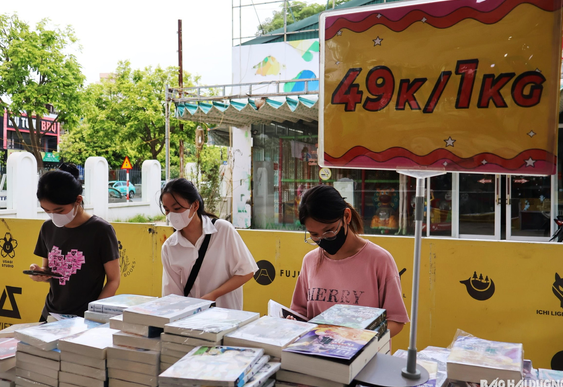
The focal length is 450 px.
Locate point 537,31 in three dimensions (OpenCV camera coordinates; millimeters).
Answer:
(779, -493, 1366)

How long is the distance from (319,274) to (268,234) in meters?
2.04

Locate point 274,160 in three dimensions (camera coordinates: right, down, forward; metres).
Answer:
(-0.19, -0.91, 12.10)

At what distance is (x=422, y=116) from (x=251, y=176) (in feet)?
35.8

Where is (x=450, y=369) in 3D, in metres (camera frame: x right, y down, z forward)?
(0.56, 0.58, 1.48)

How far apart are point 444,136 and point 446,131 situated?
0.06 feet

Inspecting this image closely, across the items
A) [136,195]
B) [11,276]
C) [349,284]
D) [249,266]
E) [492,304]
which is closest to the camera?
[349,284]

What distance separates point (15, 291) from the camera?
545 centimetres

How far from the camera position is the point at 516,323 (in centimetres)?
373

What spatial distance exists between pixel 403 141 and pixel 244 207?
1090cm

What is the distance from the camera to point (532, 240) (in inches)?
392

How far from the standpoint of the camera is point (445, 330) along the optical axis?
393 centimetres

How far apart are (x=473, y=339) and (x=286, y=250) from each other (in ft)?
9.02

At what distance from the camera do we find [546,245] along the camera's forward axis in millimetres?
3639

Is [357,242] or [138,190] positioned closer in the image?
[357,242]

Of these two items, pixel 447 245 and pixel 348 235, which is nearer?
pixel 348 235

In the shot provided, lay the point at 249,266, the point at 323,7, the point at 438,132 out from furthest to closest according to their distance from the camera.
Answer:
the point at 323,7, the point at 249,266, the point at 438,132

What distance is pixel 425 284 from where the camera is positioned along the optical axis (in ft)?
13.1

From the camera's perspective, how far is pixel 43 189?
2.77 m

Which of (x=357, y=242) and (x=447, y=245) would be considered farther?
(x=447, y=245)

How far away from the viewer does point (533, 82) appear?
1.38 metres

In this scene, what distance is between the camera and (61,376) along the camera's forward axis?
171 centimetres

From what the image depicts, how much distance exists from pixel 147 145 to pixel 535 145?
27008 millimetres
